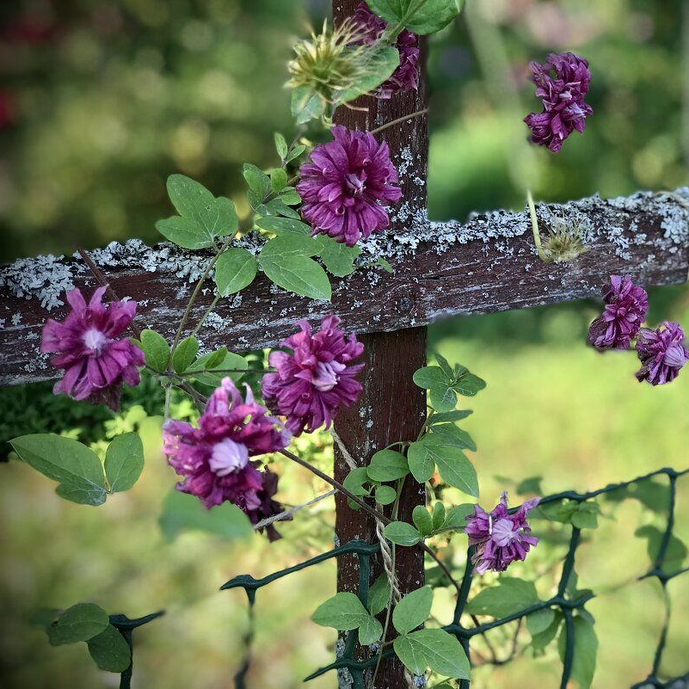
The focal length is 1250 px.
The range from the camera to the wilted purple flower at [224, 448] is 50.6 centimetres.
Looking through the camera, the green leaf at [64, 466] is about 56.1 centimetres away.
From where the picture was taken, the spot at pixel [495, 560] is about 61.8 centimetres away.
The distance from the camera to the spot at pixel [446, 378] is 64.8 centimetres.
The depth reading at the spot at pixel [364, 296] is 63.6 centimetres.
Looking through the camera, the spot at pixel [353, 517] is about 67.4 centimetres away.
